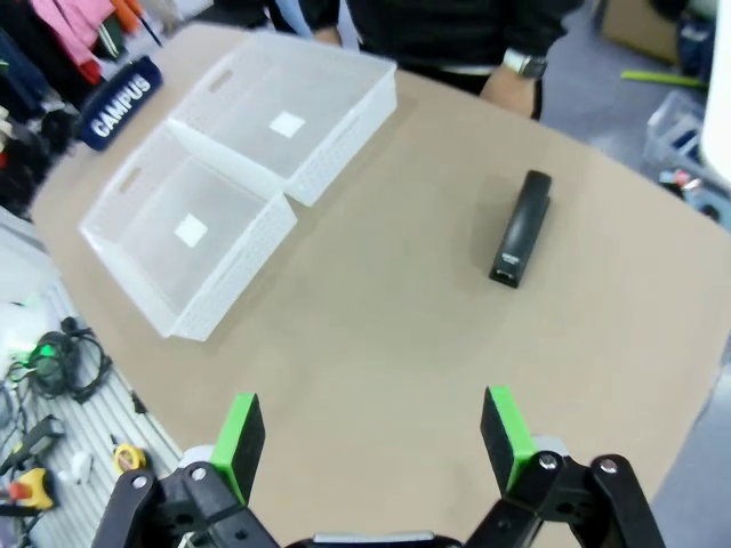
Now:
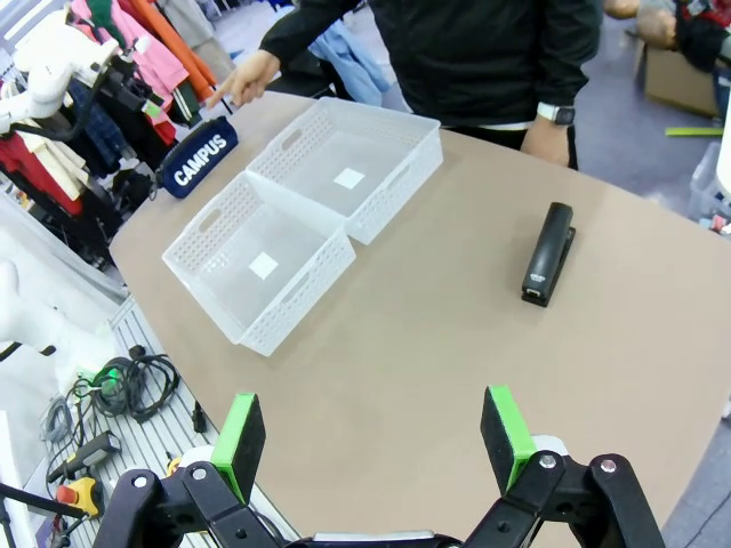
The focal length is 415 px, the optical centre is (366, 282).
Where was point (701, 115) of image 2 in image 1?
[660, 61]
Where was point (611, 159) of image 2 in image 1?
[563, 96]
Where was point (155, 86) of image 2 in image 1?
[79, 23]
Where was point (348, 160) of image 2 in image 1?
[287, 103]
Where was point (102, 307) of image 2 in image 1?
[35, 265]
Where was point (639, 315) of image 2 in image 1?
[617, 301]
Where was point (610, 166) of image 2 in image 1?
[562, 103]
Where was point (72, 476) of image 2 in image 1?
[22, 467]
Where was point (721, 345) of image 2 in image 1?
[700, 337]
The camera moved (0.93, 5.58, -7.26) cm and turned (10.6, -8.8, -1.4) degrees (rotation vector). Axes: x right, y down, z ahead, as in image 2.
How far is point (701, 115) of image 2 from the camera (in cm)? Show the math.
Same point in image 1: (660, 61)
Lens distortion: too large to triangulate
Depth by eye ≈ 150.1 cm
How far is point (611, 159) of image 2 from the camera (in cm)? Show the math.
Same point in image 1: (563, 96)
Lens distortion: too large to triangulate
Depth by eye ≈ 160.1 cm
